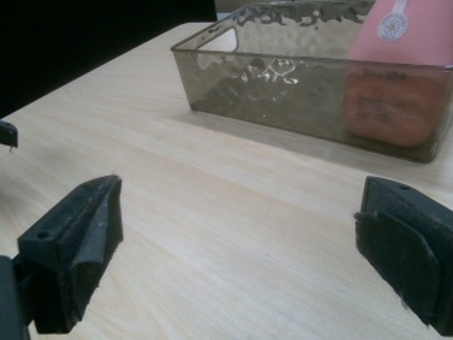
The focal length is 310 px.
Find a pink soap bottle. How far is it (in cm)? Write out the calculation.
Position in the image: (414, 30)
Edge pixels: (348, 53), (450, 78)
Apparent size = √((450 - 348)² + (78 - 53)²) = 105 px
Actual size ≈ 6.7 cm
Distance from the camera = focal length × actual size / apparent size = 310 × 6.7 / 105 = 19.8 cm
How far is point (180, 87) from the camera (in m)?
0.440
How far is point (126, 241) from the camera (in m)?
0.241
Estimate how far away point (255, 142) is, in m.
0.300
